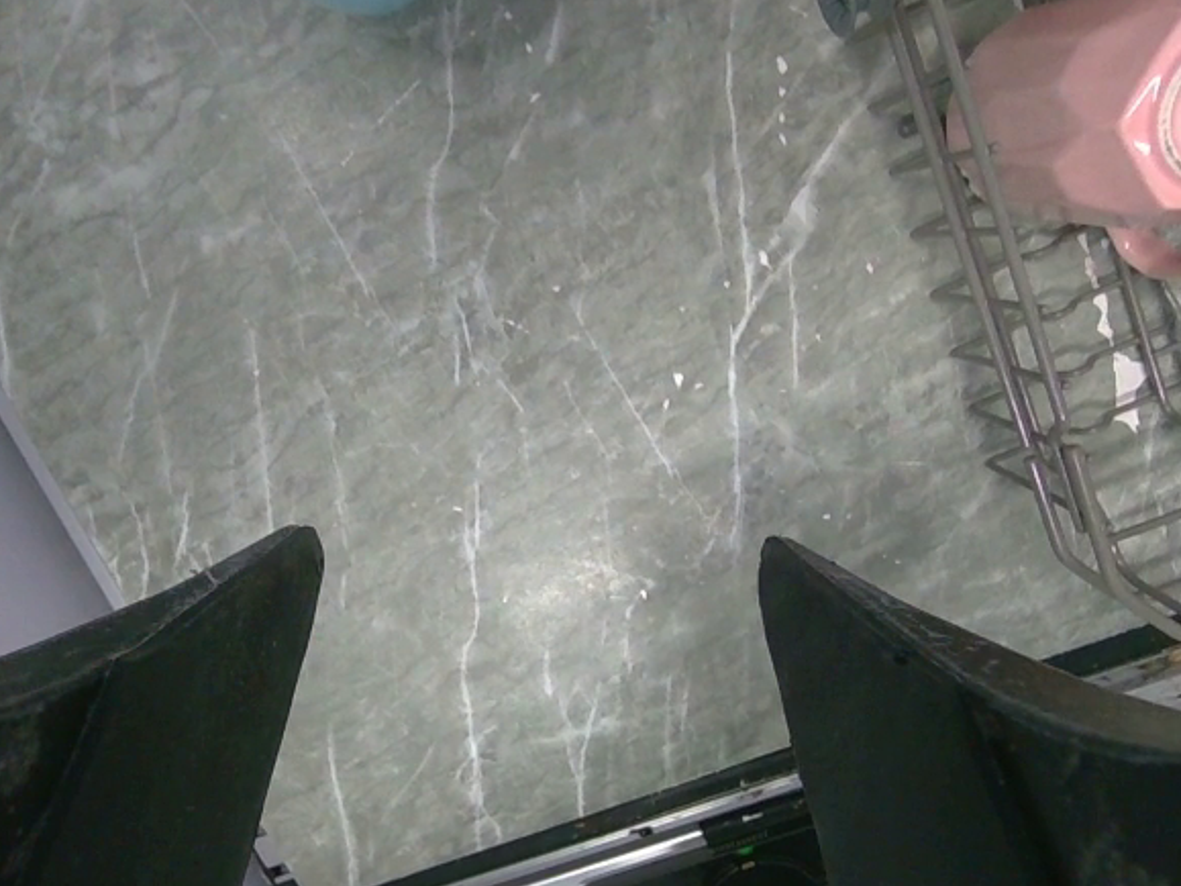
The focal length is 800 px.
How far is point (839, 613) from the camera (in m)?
0.11
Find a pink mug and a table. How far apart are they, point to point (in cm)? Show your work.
Pink mug: at (1096, 111), depth ≈ 24.9 cm
Table: at (541, 544), depth ≈ 40.5 cm
Gap in the image plane ≈ 23.4 cm
Depth gap = 40.5 − 24.9 = 15.6 cm
Straight-line distance = √(gap in the image plane² + depth gap²) = √(23.4² + 15.6²) = 28.1 cm
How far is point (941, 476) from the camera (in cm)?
38.8
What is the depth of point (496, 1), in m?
0.34
